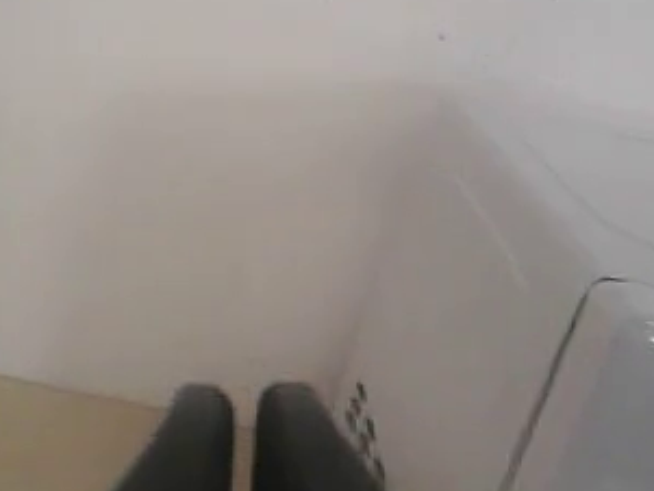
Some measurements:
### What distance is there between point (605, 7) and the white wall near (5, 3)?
Just about 321 millimeters.

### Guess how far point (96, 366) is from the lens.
660 millimeters.

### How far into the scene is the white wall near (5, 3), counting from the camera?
About 559 millimeters from the camera.

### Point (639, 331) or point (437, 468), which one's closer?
That would be point (639, 331).

